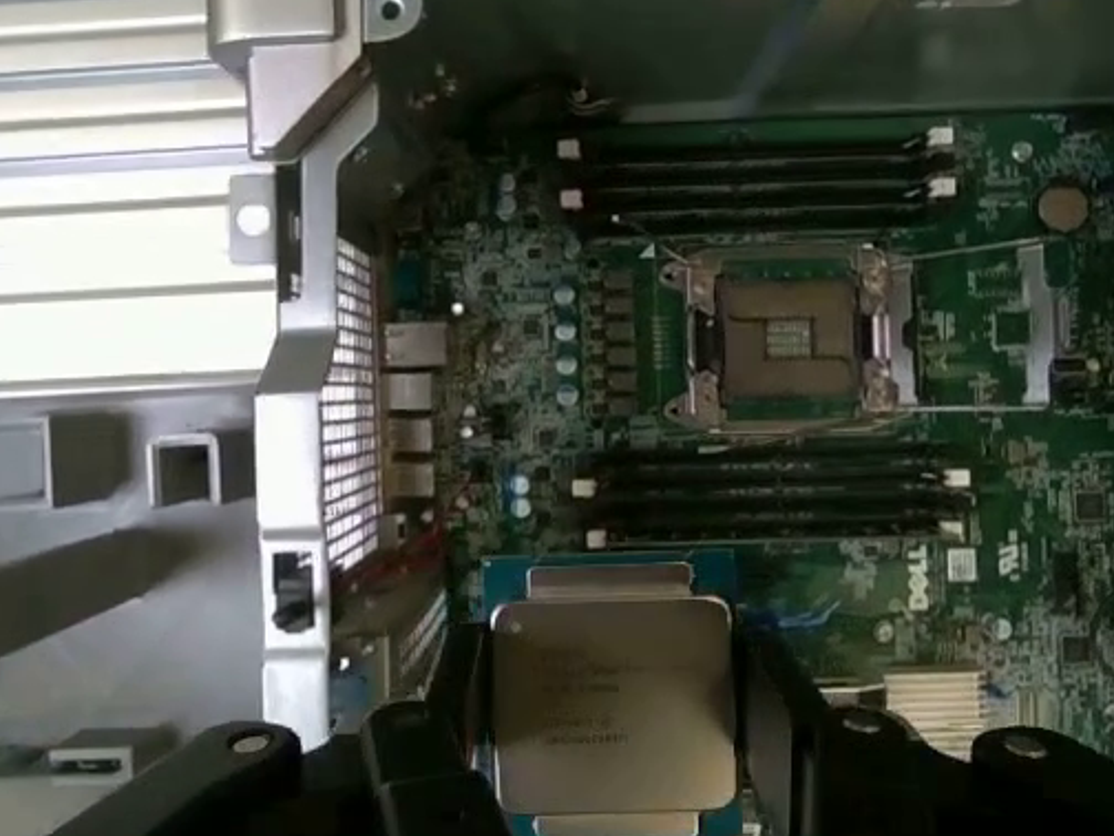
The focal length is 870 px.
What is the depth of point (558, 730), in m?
0.142
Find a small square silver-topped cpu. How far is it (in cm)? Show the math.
Location: (615, 688)
Edge pixels: (612, 600), (615, 813)
Apparent size = √((615 − 612)² + (813 − 600)²) = 213 px
Real size ≈ 3.4 cm
Distance = focal length × real size / apparent size = 870 × 3.4 / 213 = 13.9 cm
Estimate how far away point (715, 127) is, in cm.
36.5
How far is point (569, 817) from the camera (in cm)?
14.0
